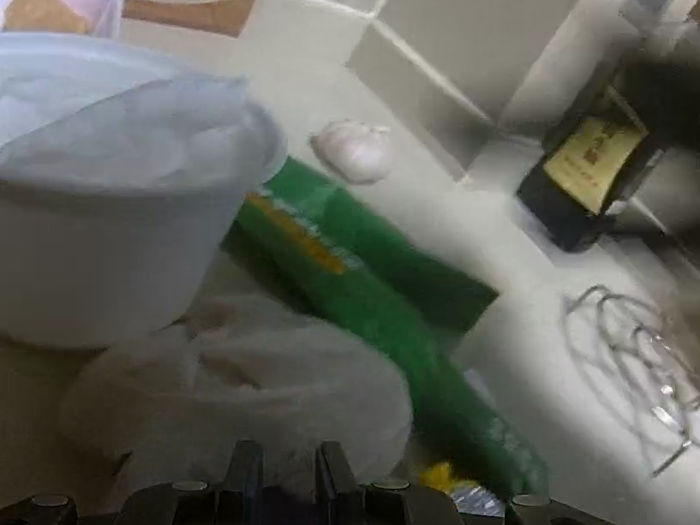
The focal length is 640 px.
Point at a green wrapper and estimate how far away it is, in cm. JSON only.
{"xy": [368, 285], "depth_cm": 30.1}
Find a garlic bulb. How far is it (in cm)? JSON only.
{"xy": [355, 148], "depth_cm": 43.1}
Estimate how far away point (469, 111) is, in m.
0.529
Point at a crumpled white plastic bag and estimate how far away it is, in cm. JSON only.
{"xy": [248, 392], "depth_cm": 18.6}
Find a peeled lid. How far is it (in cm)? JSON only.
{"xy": [146, 129], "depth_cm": 22.4}
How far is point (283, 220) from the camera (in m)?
0.314
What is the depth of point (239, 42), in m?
0.548
